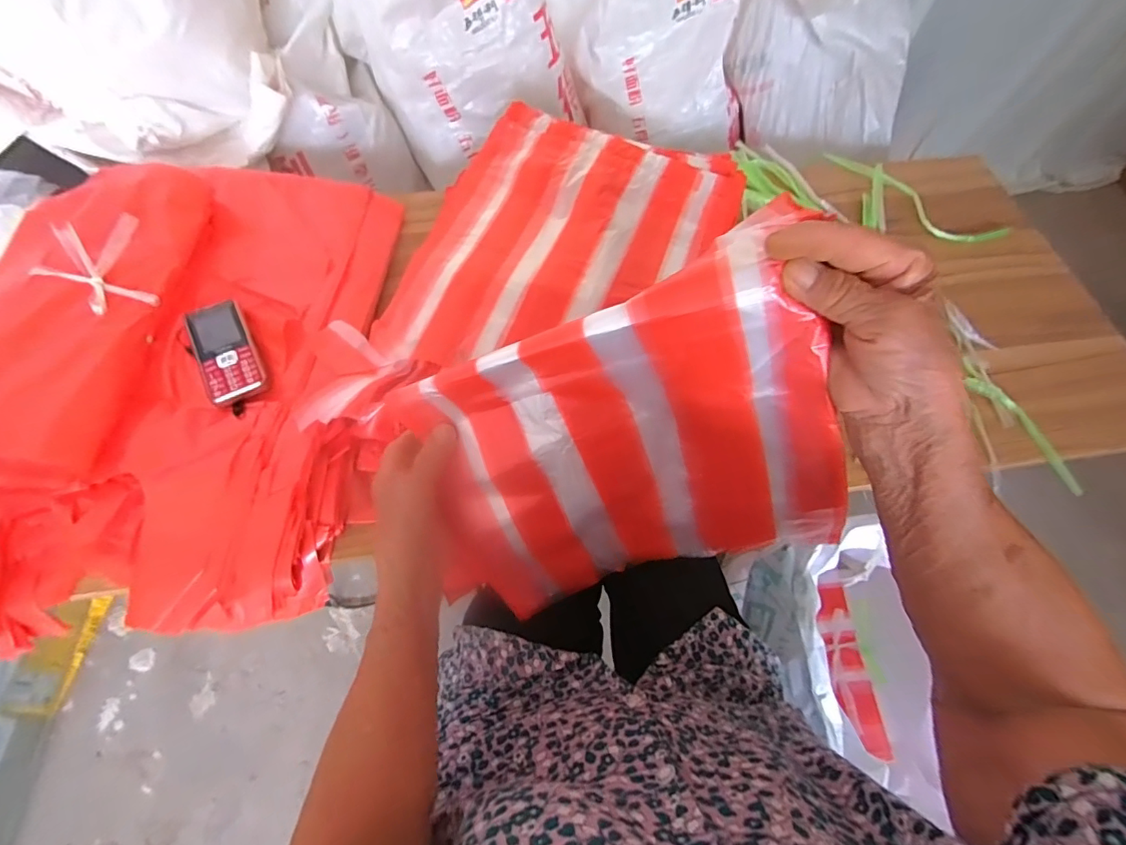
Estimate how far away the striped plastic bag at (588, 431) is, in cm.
36.3
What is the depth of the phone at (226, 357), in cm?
50.3
